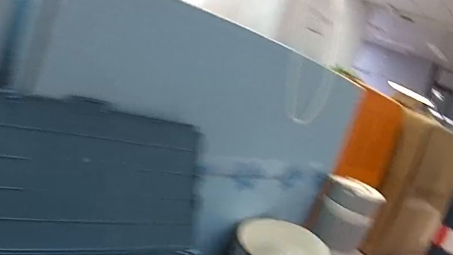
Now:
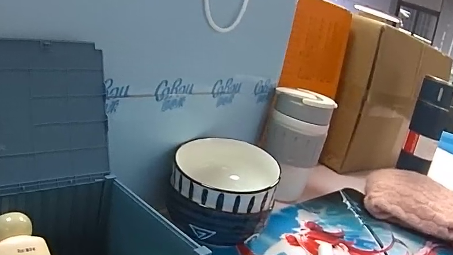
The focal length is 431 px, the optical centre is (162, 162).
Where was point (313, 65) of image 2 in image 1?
[360, 154]
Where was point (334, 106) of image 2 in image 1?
[382, 200]
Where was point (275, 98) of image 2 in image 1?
[327, 185]
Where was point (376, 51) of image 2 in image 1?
[424, 148]
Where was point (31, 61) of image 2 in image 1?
[142, 137]
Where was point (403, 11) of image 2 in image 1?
[436, 92]
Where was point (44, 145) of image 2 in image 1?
[142, 216]
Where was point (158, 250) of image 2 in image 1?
out of view
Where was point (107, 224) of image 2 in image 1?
out of view
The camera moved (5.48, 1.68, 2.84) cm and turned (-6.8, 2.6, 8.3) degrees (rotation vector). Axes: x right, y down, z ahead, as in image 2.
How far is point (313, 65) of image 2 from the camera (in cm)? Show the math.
In image 1: (360, 154)
Lens distortion: too large to triangulate
Depth by eye ~ 64.2 cm
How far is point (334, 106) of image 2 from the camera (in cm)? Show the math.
In image 1: (382, 200)
Lens distortion: too large to triangulate
Depth by eye ~ 52.8 cm
